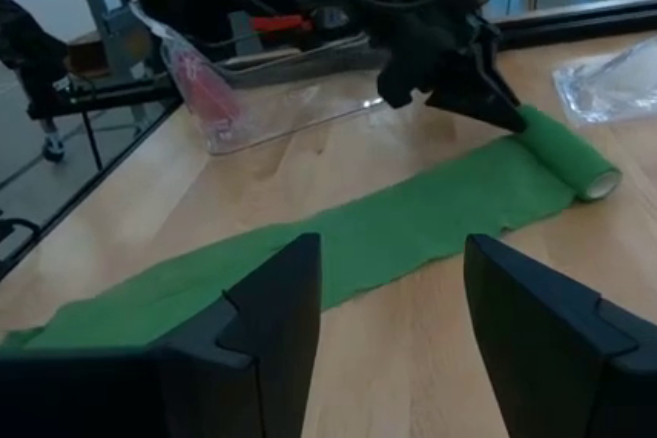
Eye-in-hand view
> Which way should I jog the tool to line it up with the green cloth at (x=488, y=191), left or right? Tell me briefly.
The answer is right.
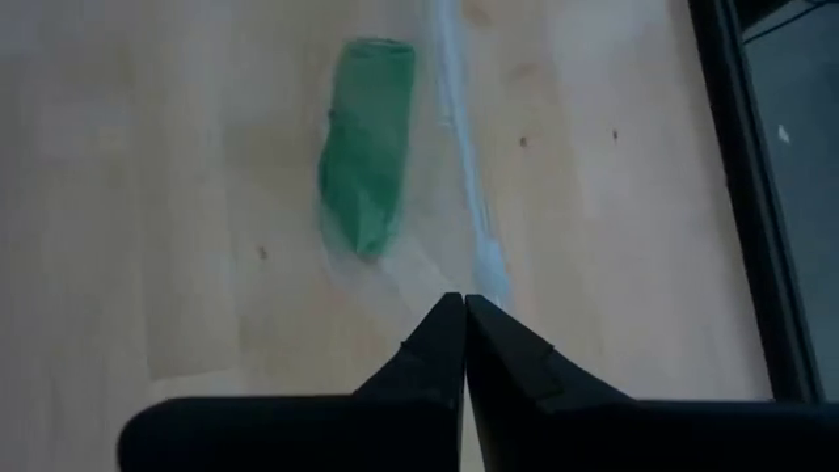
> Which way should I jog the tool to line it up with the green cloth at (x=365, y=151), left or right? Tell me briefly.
The answer is left.
